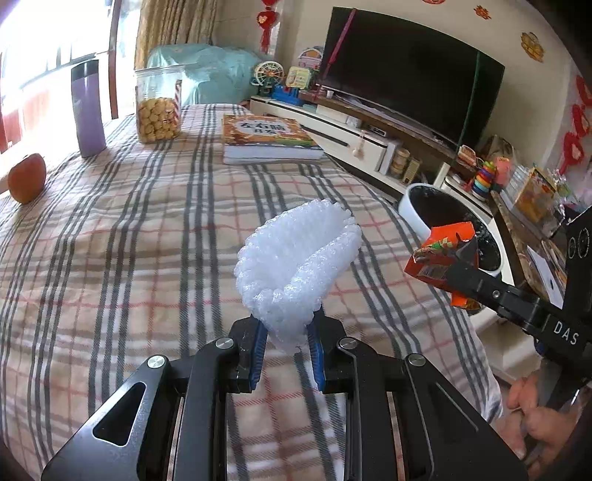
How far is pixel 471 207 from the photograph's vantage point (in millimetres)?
984

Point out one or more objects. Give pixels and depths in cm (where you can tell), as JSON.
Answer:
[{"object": "plaid-covered bench", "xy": [147, 259], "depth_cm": 17.6}, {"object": "white foam net", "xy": [299, 266]}]

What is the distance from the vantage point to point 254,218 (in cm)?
23.2

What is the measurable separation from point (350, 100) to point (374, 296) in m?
1.593

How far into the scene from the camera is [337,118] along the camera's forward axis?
1.333m

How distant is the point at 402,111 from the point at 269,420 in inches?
63.17

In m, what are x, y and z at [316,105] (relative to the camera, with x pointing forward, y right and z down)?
(1.418, 0.230, -0.992)

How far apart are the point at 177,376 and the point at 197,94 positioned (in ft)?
5.750

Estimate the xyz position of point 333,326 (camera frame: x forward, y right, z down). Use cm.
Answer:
(8.9, 2.0, 3.4)

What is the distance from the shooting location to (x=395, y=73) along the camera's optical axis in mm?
1016

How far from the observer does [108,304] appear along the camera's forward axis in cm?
14.1

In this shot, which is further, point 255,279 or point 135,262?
point 135,262

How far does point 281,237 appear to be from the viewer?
4.35 inches

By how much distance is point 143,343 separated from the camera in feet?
0.422

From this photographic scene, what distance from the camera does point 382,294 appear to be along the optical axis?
7.62 inches

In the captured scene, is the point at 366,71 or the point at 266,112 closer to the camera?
the point at 366,71

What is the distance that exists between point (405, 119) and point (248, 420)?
1.615 m

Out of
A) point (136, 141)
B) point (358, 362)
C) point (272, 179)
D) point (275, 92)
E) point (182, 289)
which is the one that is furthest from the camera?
point (275, 92)
